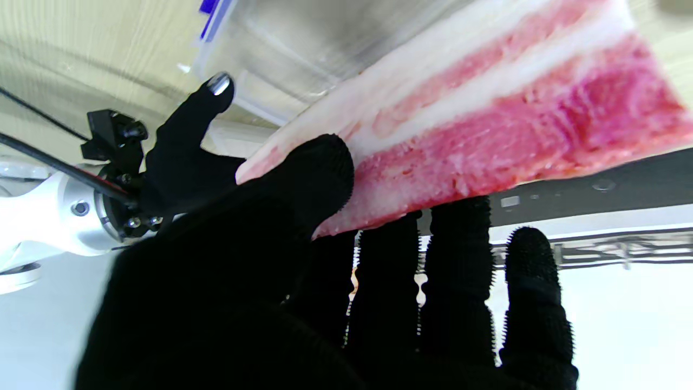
the point at (470, 134) depth (from camera) ... 3.7 in.
the point at (455, 75)/the point at (137, 69) closer to camera ... The point at (455, 75).
sensor-to-point at (638, 45) distance ... 2.9 in.
direct distance the point at (470, 134)–the point at (428, 75) ... 1.0 in.
the point at (67, 36) depth ... 11.6 in.
camera-to-point at (537, 116) distance ... 3.3 in.
